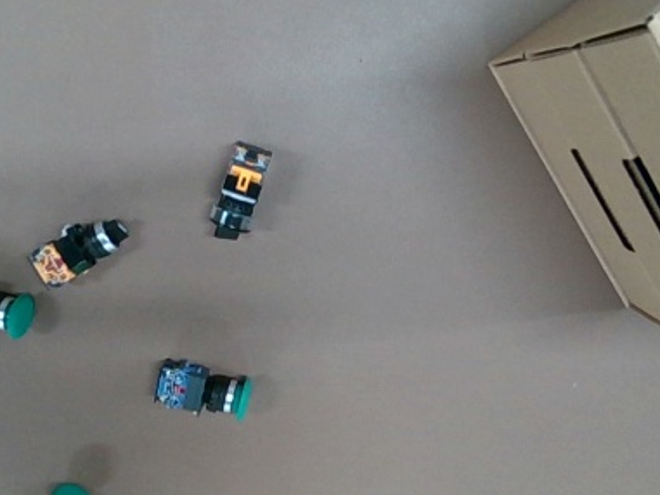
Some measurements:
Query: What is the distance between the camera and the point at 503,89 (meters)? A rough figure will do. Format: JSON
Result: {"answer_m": 0.55}
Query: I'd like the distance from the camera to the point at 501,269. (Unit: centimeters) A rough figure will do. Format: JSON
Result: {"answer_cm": 58}
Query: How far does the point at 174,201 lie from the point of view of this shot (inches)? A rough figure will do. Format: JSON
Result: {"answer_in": 22}
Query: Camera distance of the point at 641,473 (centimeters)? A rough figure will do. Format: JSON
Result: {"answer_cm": 62}
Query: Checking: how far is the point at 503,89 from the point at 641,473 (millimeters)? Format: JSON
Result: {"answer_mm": 376}
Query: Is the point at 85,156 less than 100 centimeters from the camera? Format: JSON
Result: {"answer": true}
